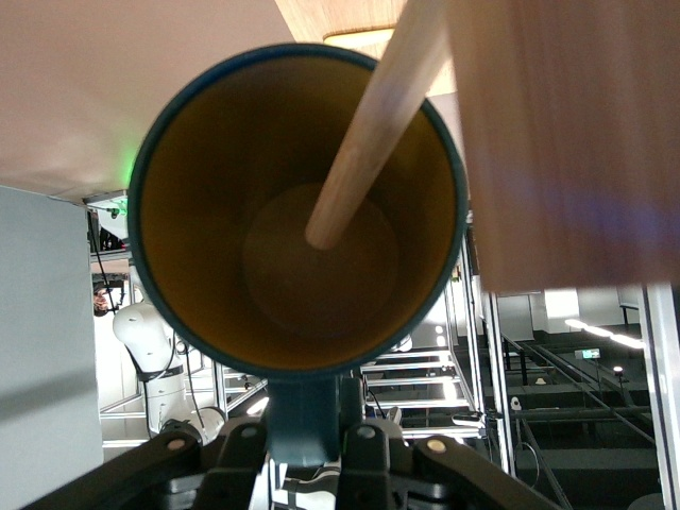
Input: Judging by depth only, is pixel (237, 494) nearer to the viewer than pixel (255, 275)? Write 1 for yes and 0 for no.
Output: 1
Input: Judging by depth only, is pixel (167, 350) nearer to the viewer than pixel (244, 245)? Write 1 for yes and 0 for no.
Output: 0
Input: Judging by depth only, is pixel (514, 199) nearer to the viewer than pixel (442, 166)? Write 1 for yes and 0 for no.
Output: 1
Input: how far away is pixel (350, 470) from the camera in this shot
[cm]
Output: 9 cm
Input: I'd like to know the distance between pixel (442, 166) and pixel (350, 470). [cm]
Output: 8 cm
